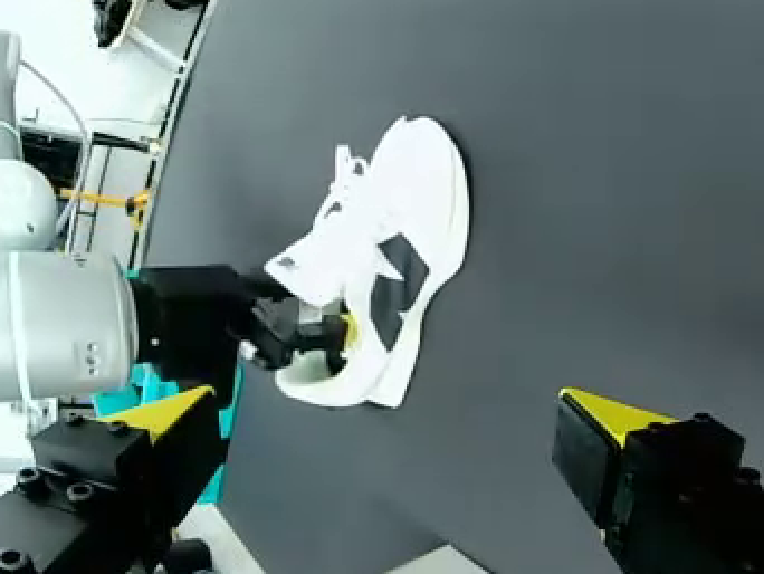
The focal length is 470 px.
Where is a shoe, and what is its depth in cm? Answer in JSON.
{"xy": [405, 251], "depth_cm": 47.9}
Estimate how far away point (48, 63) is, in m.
2.349
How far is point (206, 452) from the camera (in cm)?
9.6
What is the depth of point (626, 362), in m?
0.311
